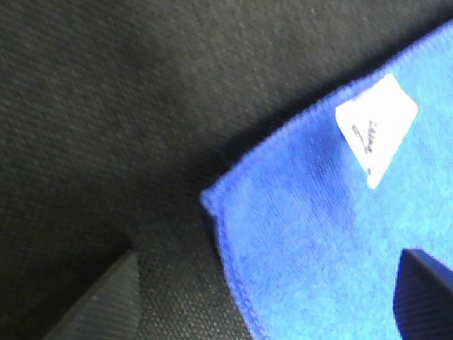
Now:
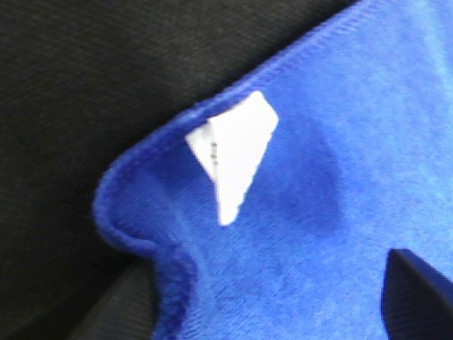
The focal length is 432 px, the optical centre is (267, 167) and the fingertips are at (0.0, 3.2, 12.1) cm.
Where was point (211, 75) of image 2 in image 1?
[354, 57]
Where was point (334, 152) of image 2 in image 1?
[439, 134]
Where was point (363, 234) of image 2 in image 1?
out of view
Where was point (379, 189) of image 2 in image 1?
out of view
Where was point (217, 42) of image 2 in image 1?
[362, 30]
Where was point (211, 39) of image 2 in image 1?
[358, 27]
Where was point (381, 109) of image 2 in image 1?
out of view
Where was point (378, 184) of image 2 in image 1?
out of view
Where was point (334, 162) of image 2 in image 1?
[438, 143]
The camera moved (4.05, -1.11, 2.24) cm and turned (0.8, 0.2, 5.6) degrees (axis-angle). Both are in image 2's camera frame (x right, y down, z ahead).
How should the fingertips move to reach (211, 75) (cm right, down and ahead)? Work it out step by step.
Same point in image 1: (354, 57)
Lens distortion: small
Corrected for the turn = (354, 57) rotated by (-0.8, -0.2, -5.6) degrees = (341, 56)
Parallax in x = 341 − 211 = 130 px
Pixels from centre = 341 − 267 = 74 px
Depth = (focal length × move right − pixels from centre × move ahead) ÷ parallax = (432 × 4.05 − 74 × 2.24) ÷ 130 = (1749.6 − 165.76) ÷ 130 = 1583.84 ÷ 130 = 12.2 cm
Right of the camera = (x − centre x) × depth ÷ focal length = (211 − 267) × 12.2 ÷ 432 = -1.6 cm
Down from the camera = (y − centre y) × depth ÷ focal length = (75 − 167) × 12.2 ÷ 432 = -2.6 cm
From the fingertips = (right, down, depth) − fingertips = (-1.6, -2.6, 12.2) − (0.0, 3.2, 12.1) = (-1.6, -5.8, 0.1) cm
Between the fingers? no
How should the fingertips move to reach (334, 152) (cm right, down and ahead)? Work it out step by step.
Same point in image 1: (439, 134)
Lens distortion: small
Corrected for the turn = (439, 134) rotated by (-0.8, -0.2, -5.6) degrees = (433, 124)
Parallax in x = 433 − 334 = 99 px
Pixels from centre = 433 − 267 = 166 px
Depth = (focal length × move right − pixels from centre × move ahead) ÷ parallax = (432 × 4.05 − 166 × 2.24) ÷ 99 = (1749.6 − 371.84) ÷ 99 = 1377.76 ÷ 99 = 13.9 cm
Right of the camera = (x − centre x) × depth ÷ focal length = (334 − 267) × 13.9 ÷ 432 = 2.2 cm
Down from the camera = (y − centre y) × depth ÷ focal length = (152 − 167) × 13.9 ÷ 432 = -0.5 cm
From the fingertips = (right, down, depth) − fingertips = (2.2, -0.5, 13.9) − (0.0, 3.2, 12.1) = (2.2, -3.7, 1.8) cm
Between the fingers? no
